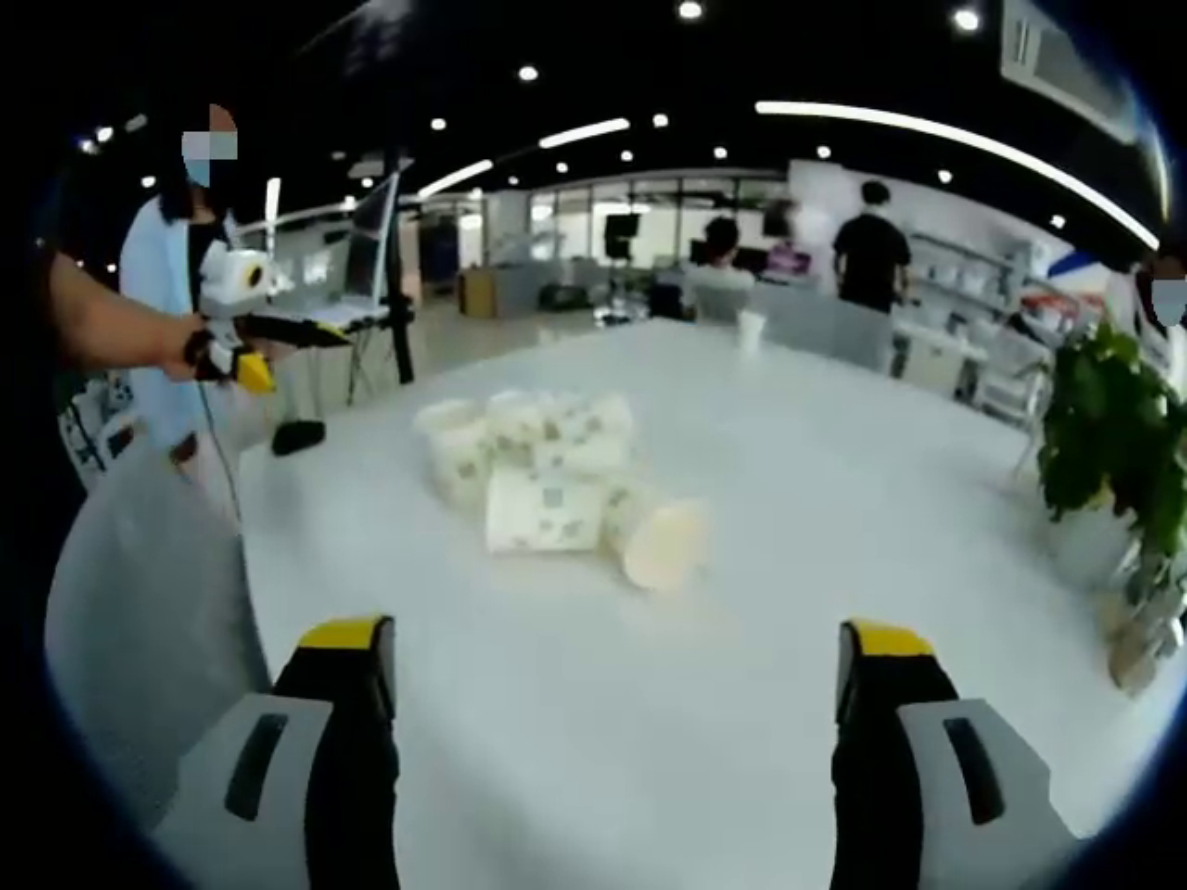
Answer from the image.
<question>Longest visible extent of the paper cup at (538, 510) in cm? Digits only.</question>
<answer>8.5</answer>
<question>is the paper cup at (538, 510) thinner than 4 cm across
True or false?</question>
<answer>false</answer>
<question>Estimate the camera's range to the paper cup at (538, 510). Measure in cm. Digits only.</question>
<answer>27.2</answer>
